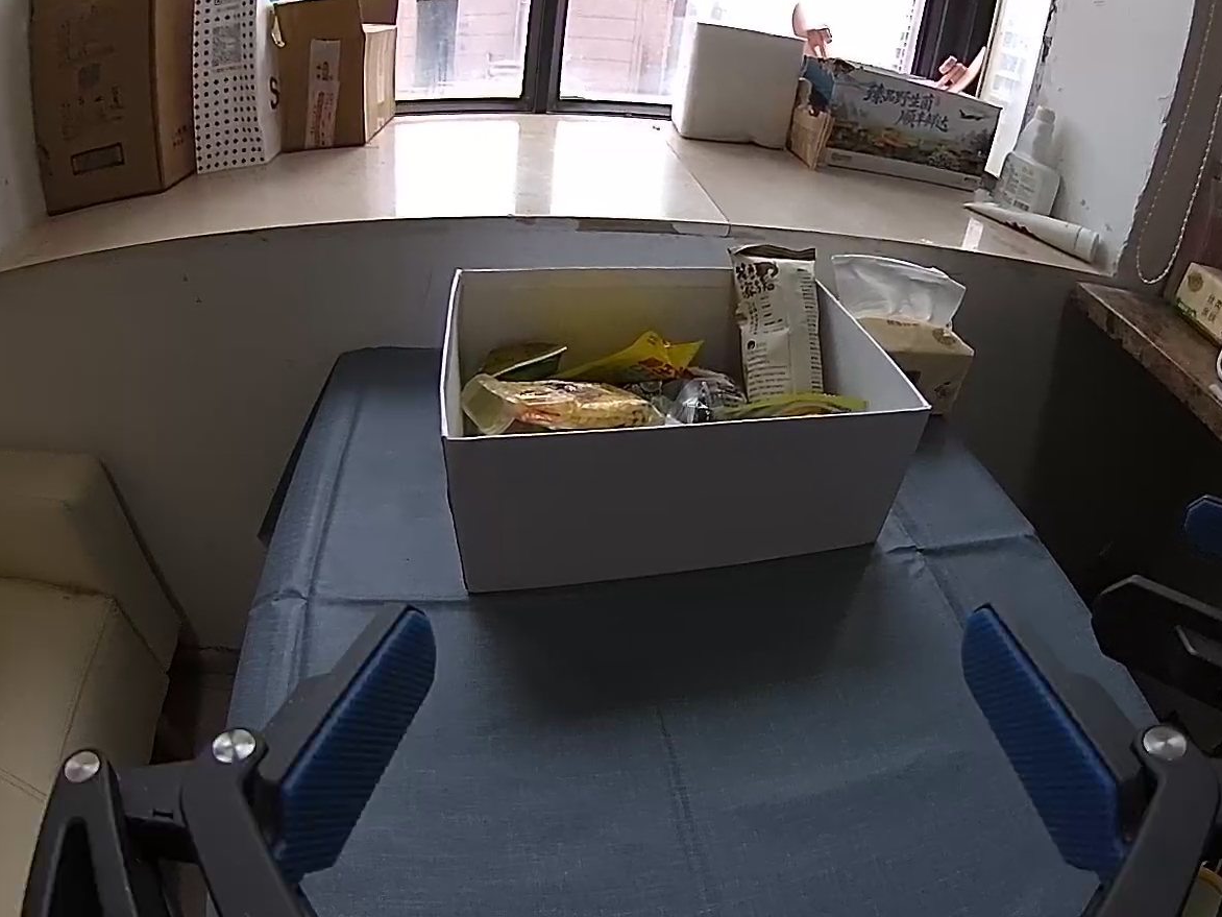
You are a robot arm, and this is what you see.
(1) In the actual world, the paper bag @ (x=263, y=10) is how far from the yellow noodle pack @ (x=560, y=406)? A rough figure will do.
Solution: Roughly 71 centimeters in a straight line.
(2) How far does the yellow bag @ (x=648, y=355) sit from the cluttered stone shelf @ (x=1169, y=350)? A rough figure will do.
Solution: About 59 centimeters apart.
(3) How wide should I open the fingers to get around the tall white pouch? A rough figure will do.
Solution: 7 centimeters or so.
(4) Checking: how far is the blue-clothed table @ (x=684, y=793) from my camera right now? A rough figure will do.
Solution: Approximately 28 centimeters.
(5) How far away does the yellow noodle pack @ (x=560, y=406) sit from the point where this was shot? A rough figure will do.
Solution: Around 38 centimeters.
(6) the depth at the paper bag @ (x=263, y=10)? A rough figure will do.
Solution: Maybe 53 centimeters.
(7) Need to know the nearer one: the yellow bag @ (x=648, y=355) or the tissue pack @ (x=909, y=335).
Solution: Pretty sure it's the yellow bag.
